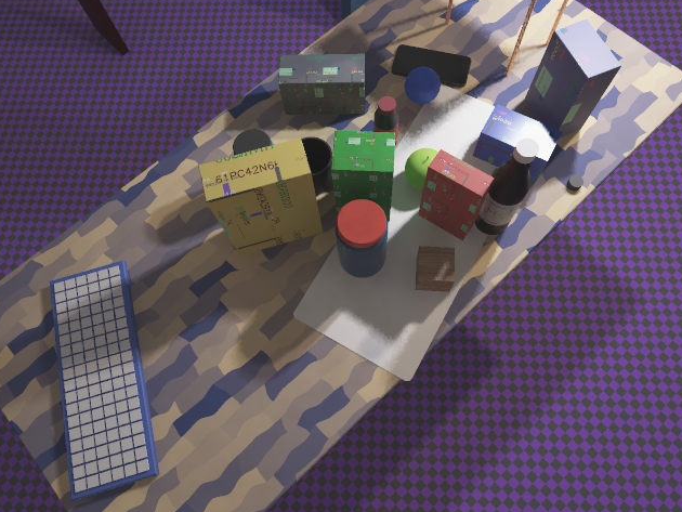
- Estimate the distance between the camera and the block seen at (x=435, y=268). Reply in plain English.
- The depth of the block seen at (x=435, y=268) is 851 mm.
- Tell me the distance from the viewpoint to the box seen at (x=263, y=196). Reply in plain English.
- The range from the camera to the box seen at (x=263, y=196) is 771 mm.
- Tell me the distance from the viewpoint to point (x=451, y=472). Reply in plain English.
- Point (x=451, y=472) lies at roughly 1566 mm from the camera.
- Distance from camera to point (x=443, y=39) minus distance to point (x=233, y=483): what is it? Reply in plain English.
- Compared with point (x=233, y=483), point (x=443, y=39) is farther from the lens by 275 mm.
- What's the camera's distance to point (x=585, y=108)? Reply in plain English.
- Along the camera's viewing axis, point (x=585, y=108) is 919 mm out.
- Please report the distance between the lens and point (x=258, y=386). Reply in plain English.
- The range from the camera to point (x=258, y=386) is 856 mm.
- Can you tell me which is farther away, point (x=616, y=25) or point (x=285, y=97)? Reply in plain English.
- Measured from the camera, the farther of point (x=616, y=25) and point (x=285, y=97) is point (x=616, y=25).
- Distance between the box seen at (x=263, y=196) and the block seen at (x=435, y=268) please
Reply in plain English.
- Between the box seen at (x=263, y=196) and the block seen at (x=435, y=268), the distance is 293 mm.
